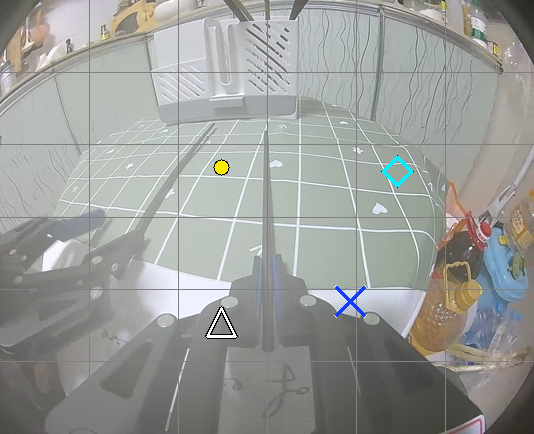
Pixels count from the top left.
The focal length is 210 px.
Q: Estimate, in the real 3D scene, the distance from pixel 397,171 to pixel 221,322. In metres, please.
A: Straight line: 0.228 metres.
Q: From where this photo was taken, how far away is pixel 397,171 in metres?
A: Close to 0.194 metres.
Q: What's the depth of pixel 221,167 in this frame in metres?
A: Maybe 0.205 metres.
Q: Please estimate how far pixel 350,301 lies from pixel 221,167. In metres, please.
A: Around 0.170 metres, point to point.
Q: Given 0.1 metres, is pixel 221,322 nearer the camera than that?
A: Yes
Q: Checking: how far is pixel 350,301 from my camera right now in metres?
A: 0.107 metres, roughly.
